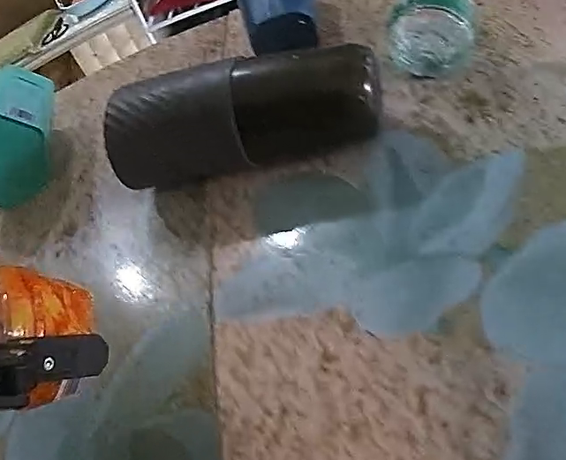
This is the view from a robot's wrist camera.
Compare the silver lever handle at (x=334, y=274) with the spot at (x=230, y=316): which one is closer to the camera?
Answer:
not in this picture
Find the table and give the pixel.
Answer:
(x=407, y=458)
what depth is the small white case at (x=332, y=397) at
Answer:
no small white case in this image
